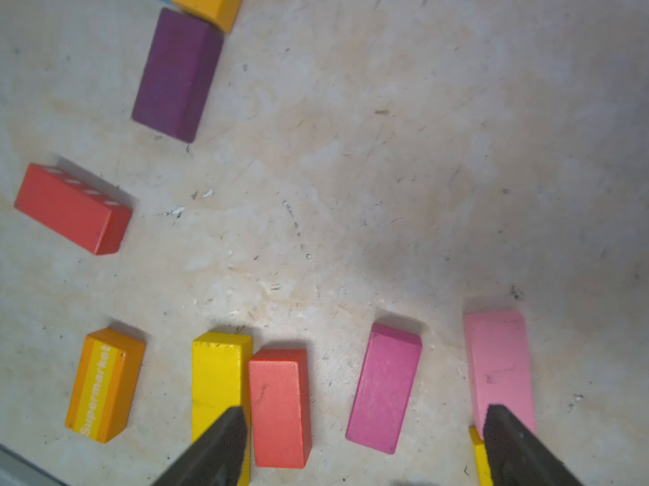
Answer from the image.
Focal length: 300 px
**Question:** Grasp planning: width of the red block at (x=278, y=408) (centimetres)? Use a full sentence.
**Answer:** A grasp on the red block at (x=278, y=408) requires a jaw opening of about 3.2 cm.

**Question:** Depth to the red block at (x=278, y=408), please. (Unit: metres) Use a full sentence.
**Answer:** The red block at (x=278, y=408) appears at a camera distance of 0.167 m.

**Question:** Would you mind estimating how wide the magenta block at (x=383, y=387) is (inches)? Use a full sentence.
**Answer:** Measured across, the magenta block at (x=383, y=387) comes to 1.1 in.

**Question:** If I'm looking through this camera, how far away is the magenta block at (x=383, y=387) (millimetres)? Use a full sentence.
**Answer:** The z-distance from the camera to the magenta block at (x=383, y=387) is 161 mm.

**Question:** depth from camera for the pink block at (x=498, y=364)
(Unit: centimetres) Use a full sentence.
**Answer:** The pink block at (x=498, y=364) lies at roughly 15.4 cm from the camera.

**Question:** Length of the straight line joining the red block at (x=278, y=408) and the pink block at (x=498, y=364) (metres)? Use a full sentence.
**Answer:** The pink block at (x=498, y=364) lies at a distance from the red block at (x=278, y=408) of about 0.120 m.

